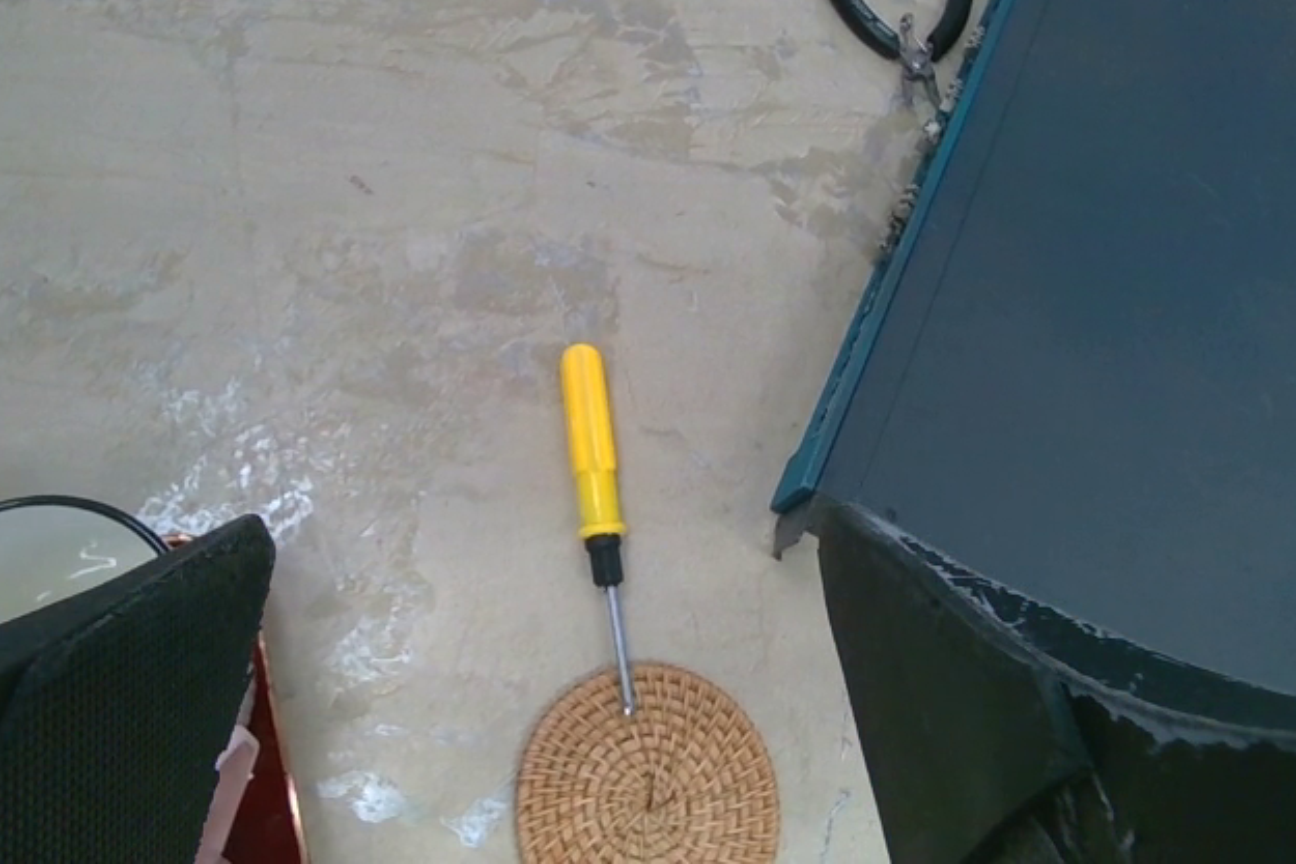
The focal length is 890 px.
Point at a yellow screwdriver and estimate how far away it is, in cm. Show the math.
Position in the image: (581, 361)
Endpoints: (579, 344), (624, 714)
Apparent size = sqrt((624 - 579)^2 + (714 - 344)^2) = 373 px
Actual size ≈ 14.6 cm
Depth = focal length * actual size / apparent size = 890 * 14.6 / 373 = 34.8 cm
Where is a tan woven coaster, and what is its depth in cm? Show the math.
Position in the image: (648, 786)
Endpoints: (523, 763), (770, 763)
Apparent size = 770 - 523 = 247 px
Actual size ≈ 9.2 cm
Depth = focal length * actual size / apparent size = 890 * 9.2 / 247 = 33.1 cm
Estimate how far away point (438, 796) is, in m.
0.319
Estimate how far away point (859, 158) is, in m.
0.441
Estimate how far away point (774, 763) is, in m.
0.337
